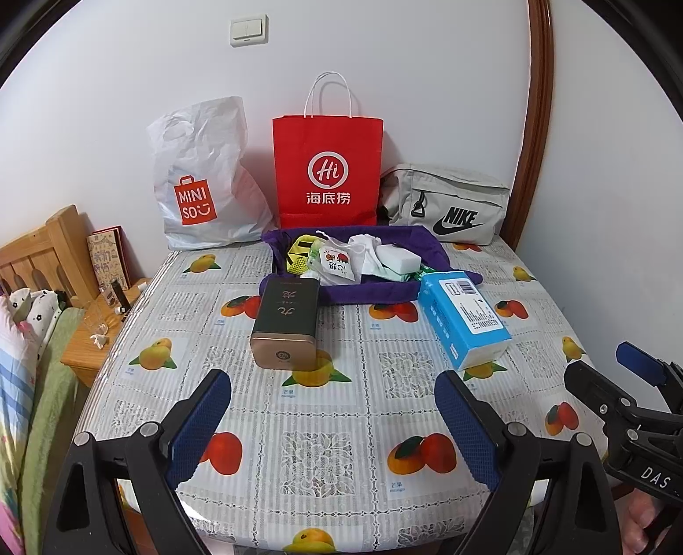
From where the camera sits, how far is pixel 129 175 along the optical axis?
0.569 m

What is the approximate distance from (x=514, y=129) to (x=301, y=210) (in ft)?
2.264

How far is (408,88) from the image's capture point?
551 millimetres

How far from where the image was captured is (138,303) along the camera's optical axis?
0.417 m

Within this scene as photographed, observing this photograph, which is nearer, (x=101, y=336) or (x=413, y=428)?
(x=413, y=428)

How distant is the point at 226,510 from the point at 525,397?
416 mm

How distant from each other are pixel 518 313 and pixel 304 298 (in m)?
0.411

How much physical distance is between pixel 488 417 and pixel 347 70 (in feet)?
2.320

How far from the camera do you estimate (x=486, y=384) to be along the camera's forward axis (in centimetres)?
32.6

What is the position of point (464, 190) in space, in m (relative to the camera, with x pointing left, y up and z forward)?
(-0.304, 0.218, 0.598)

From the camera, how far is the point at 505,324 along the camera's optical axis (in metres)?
0.425

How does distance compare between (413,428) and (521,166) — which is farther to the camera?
(521,166)

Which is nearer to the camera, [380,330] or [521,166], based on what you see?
[380,330]

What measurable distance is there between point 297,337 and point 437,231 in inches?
18.23

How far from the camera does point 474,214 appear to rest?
605 mm

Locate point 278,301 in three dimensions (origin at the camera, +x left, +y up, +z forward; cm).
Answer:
(8.5, -3.1, 35.5)

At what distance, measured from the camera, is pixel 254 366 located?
340 millimetres

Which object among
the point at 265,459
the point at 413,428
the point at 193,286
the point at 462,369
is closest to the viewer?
the point at 265,459

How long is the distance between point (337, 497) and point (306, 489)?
0.034m

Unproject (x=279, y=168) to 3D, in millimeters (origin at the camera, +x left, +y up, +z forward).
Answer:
(132, 236, 542)

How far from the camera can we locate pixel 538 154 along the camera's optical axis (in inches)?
23.60

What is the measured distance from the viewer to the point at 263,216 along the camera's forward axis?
0.588 meters

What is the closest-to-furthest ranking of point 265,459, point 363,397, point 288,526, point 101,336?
1. point 288,526
2. point 265,459
3. point 363,397
4. point 101,336
